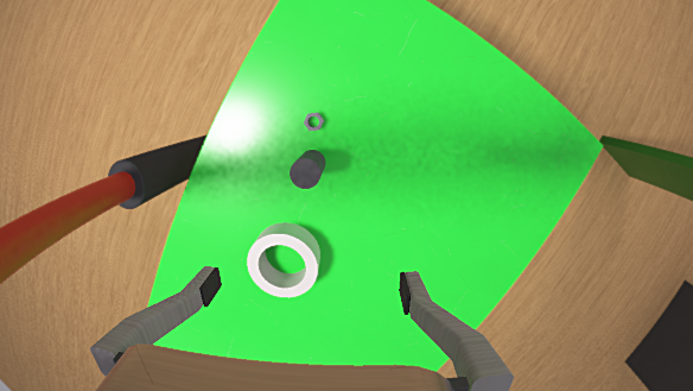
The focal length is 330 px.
1. Check the photo: how much farther is the surface at column 686, row 317 than the surface at column 380, row 156? Use a full sentence.
The extra depth of the surface at column 686, row 317 over the surface at column 380, row 156 is 79.0cm.
2. Could you work out the distance between the cylinder at column 307, row 169 and the surface at column 686, row 317? Use a full sentence.
Measured point to point, the cylinder at column 307, row 169 and the surface at column 686, row 317 are 263.2cm apart.
3. What is the direct line distance between the surface at column 650, row 44 and the nut at column 307, row 124? Use a full sentence.
distance from the surface at column 650, row 44 to the nut at column 307, row 124 is roughly 182.5cm
4. Can you tell me whether the nut at column 307, row 124 or the surface at column 376, row 327 is closer to the camera? Use a full sentence.
Between the nut at column 307, row 124 and the surface at column 376, row 327, the one closer to the camera is the nut at column 307, row 124.
5. How far away does the surface at column 650, row 44 sit from the point where this was shot? Use a full sentence.
In camera coordinates, the surface at column 650, row 44 has a depth of 106.0cm.
